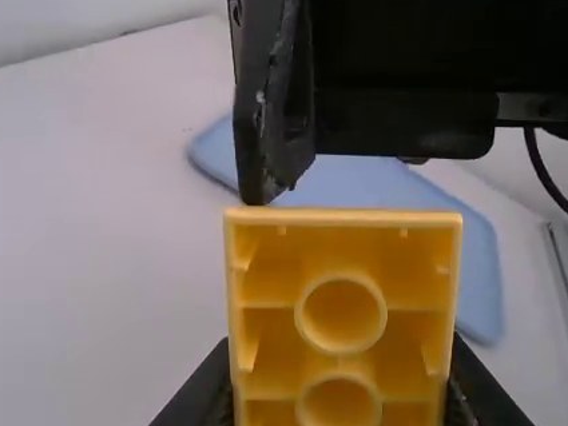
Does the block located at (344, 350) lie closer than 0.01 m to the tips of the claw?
no

